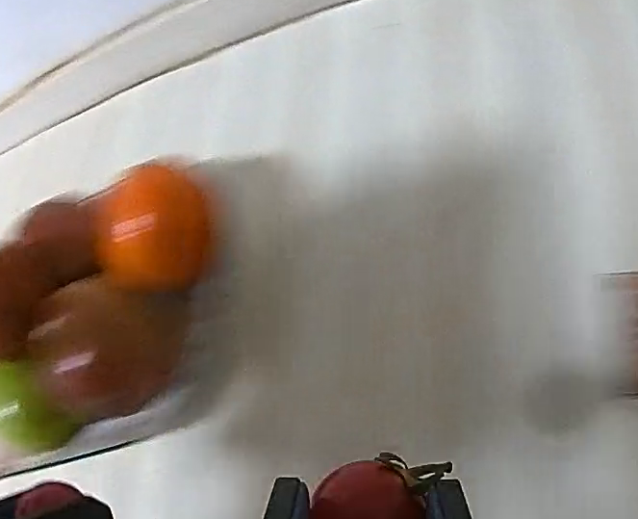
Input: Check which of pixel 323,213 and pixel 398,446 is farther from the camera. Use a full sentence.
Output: Of pixel 323,213 and pixel 398,446, the camera is farther from pixel 323,213.
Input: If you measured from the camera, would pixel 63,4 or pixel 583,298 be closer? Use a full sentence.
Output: When pixel 63,4 and pixel 583,298 are compared by distance to the camera, the closer is pixel 583,298.
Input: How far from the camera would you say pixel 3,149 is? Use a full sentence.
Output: Along the camera's viewing axis, pixel 3,149 is 49 cm out.
